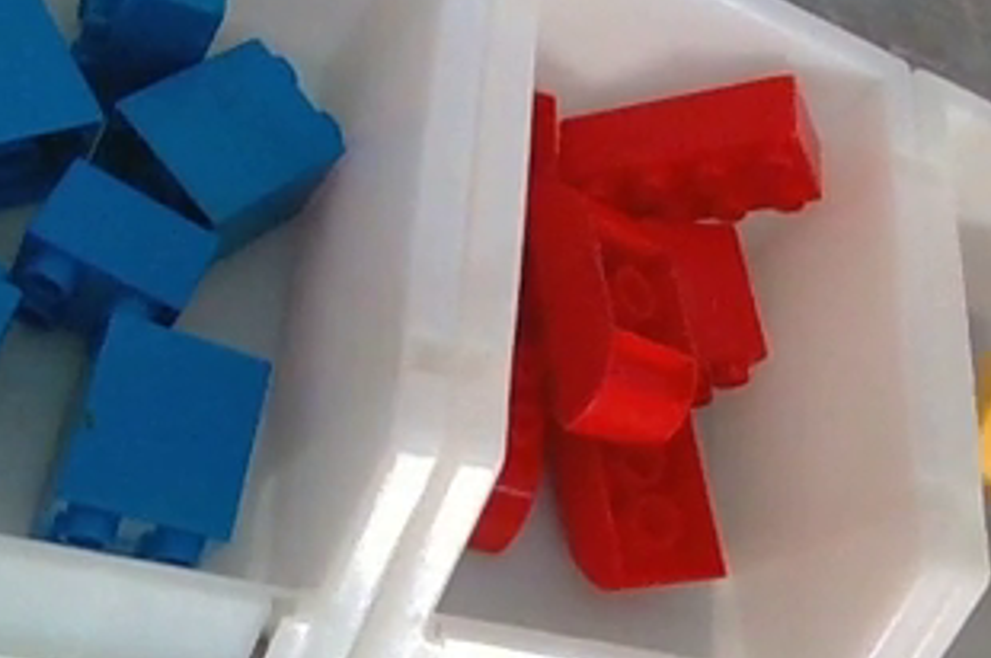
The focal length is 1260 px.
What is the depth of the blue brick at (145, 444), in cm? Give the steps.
Real size ≈ 3.2 cm
Opposite edges: (75, 421), (245, 479)
Size in pixels = sqrt((245 - 75)^2 + (479 - 421)^2) = 180 px
Depth = focal length * real size / size in pixels = 1260 * 3.2 / 180 = 22.4 cm
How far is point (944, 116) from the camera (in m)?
0.33
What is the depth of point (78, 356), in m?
0.26
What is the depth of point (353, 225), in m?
0.26
